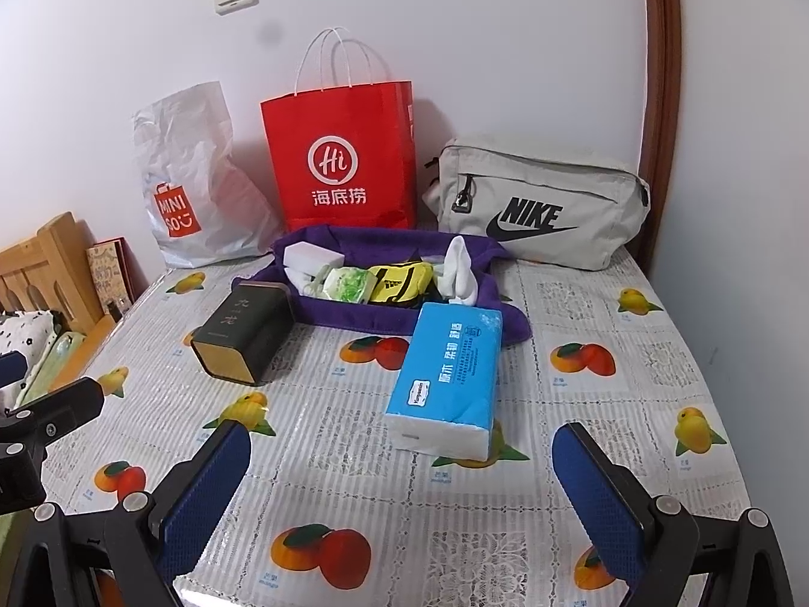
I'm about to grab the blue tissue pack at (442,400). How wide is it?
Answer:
Approx. 8.6cm.
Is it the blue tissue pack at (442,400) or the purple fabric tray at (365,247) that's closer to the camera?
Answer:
The blue tissue pack.
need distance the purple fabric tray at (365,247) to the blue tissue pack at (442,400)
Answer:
Approx. 38.2cm.
